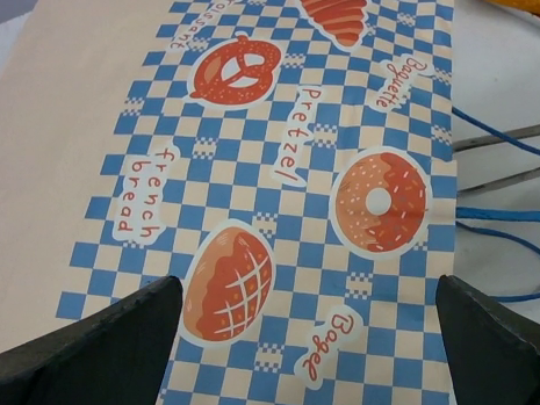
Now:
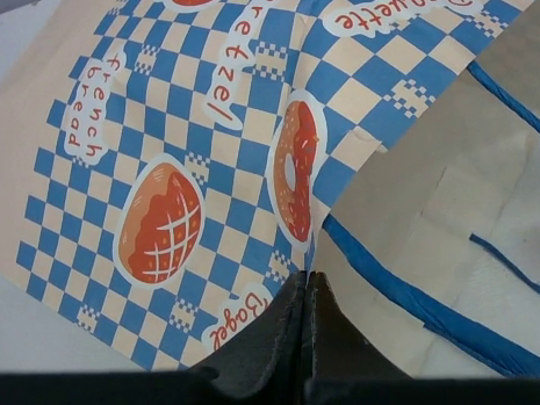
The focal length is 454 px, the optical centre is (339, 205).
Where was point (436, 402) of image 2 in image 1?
on the gripper
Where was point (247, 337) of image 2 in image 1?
on the gripper
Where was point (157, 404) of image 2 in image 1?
on the gripper
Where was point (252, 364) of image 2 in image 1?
on the gripper
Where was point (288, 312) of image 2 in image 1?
on the gripper
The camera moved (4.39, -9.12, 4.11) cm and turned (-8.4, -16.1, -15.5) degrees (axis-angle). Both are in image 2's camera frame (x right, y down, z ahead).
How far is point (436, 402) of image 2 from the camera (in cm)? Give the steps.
Same point in image 1: it moves with the camera, so can't triangulate
Estimated depth ~ 3.3 cm
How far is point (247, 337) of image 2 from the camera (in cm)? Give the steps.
Same point in image 1: it moves with the camera, so can't triangulate
Estimated depth ~ 9.2 cm
